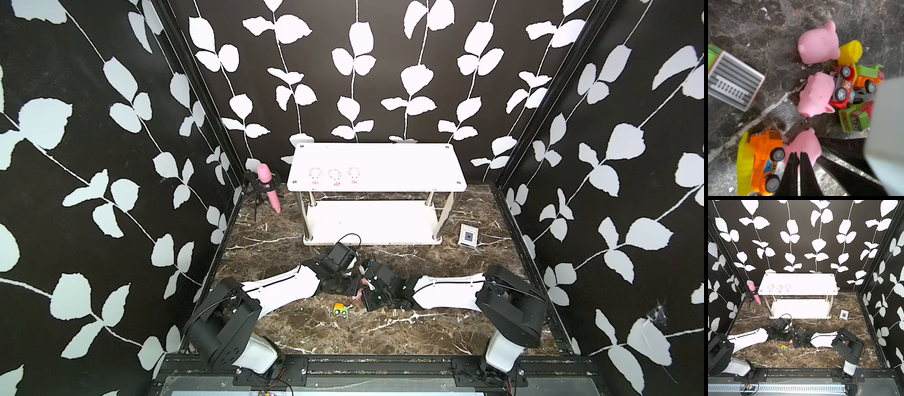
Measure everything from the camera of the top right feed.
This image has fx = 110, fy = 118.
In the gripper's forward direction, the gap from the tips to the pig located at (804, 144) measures 17 mm.
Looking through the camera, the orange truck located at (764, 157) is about 90 mm away.
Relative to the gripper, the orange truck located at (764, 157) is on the left.
